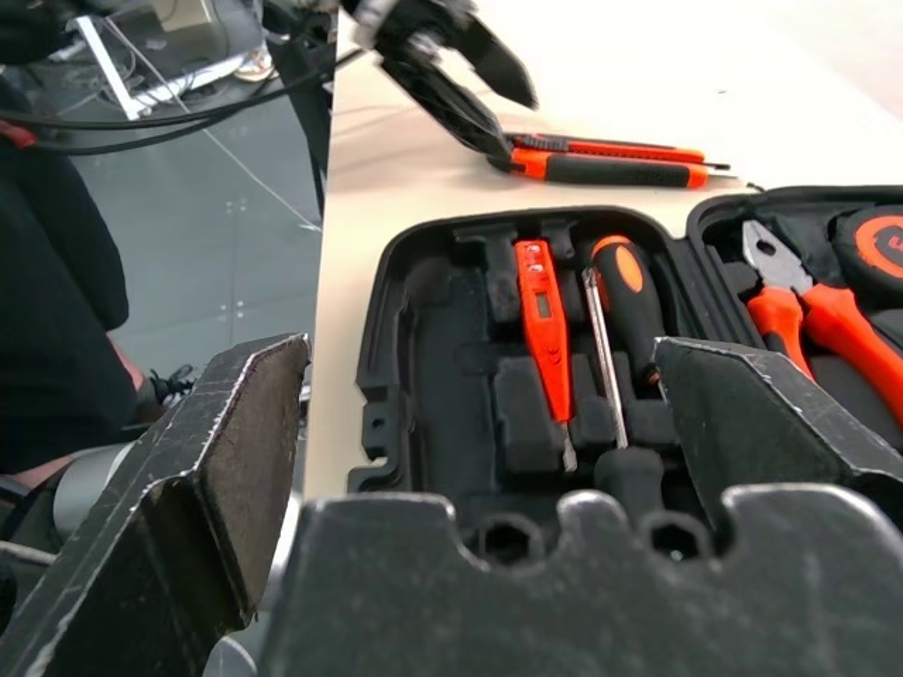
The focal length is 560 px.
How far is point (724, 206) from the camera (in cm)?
28.1
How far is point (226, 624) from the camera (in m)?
0.07
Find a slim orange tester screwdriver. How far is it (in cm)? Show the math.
Position in the image: (541, 299)
Edges: (534, 358), (569, 353)
Size in pixels = sqrt((569 - 534)^2 + (358 - 353)^2) = 35 px
Actual size: about 1.5 cm
Depth = focal length * actual size / size in pixels = 560 * 1.5 / 35 = 24.0 cm
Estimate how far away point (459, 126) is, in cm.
34.4
